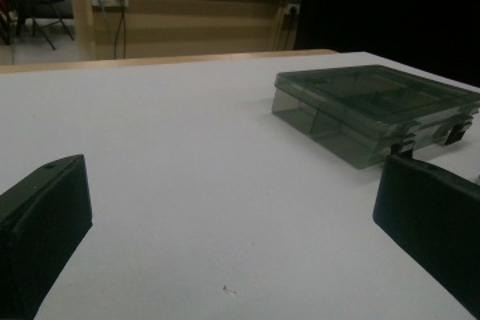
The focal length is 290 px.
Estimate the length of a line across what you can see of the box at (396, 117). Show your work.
Physical span ≈ 20.0 cm
Edge pixels: (280, 117), (472, 117)
Span in the image = 472 − 280 = 192 px
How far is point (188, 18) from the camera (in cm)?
159.7
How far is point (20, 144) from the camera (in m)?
0.241
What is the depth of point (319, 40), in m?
1.439
